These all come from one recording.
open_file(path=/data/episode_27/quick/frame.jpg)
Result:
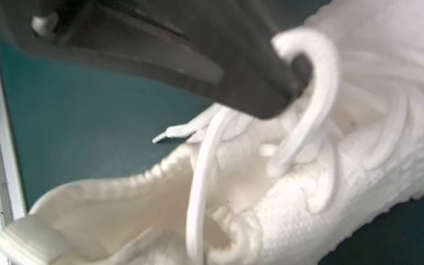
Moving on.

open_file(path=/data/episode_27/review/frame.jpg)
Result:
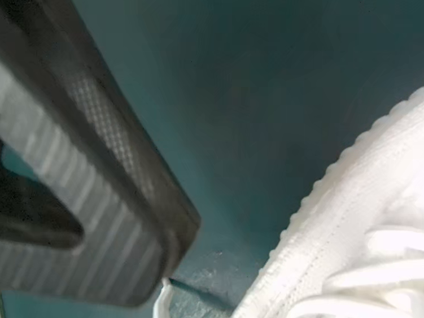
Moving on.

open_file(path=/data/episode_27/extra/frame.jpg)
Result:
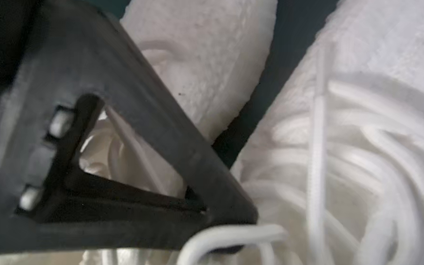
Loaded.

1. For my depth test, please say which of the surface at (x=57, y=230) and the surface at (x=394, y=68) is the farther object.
The surface at (x=394, y=68).
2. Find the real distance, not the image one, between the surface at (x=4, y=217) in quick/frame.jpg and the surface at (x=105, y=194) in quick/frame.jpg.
164 millimetres.
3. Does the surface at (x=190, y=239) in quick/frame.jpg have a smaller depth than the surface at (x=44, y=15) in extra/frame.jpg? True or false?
False.
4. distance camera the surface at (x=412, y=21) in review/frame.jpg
183 millimetres.
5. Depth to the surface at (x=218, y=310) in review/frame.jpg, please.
166 millimetres.
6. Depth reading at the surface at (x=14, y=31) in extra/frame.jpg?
59 millimetres.
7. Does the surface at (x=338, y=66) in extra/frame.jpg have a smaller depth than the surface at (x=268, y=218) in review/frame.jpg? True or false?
True.
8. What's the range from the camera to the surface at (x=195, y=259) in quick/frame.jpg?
115 millimetres.
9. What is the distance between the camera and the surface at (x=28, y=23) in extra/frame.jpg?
62 millimetres.
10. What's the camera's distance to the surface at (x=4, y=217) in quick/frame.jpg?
232 millimetres.
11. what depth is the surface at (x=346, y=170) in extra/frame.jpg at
110 millimetres.
